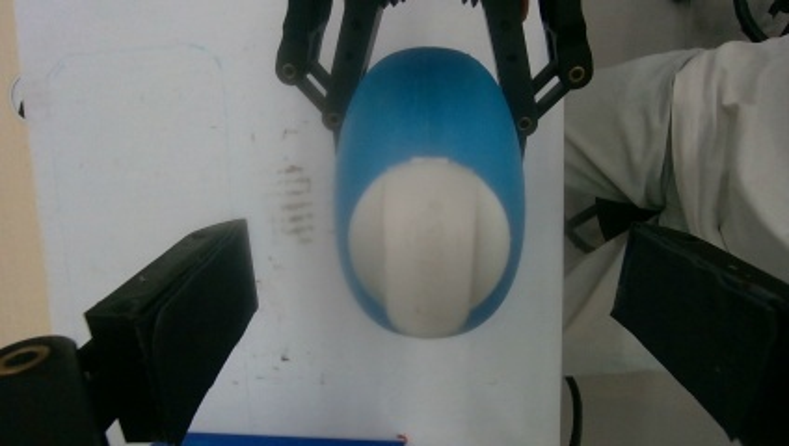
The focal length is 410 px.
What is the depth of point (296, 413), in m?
0.389
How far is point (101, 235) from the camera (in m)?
0.390
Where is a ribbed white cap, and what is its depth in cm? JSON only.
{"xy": [430, 246], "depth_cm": 7.9}
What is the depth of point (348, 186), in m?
0.095
